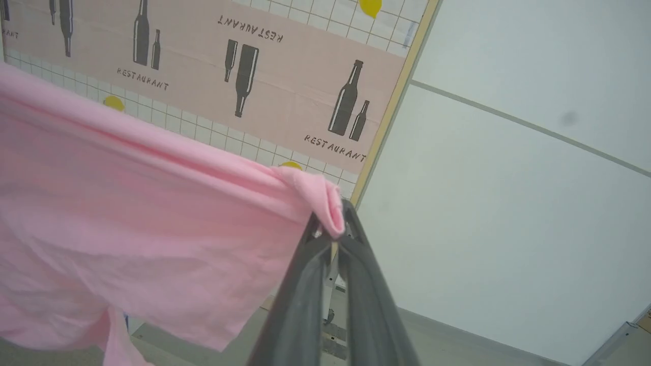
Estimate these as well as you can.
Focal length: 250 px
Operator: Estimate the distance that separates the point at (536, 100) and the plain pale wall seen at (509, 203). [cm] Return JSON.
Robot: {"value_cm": 34.7}
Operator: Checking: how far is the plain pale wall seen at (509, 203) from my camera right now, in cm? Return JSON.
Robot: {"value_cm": 87.1}
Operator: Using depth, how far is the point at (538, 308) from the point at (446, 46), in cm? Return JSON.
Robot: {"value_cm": 112.6}
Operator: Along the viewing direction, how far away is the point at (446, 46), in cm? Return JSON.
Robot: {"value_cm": 72.4}
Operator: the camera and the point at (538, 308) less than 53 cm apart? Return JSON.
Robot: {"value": false}
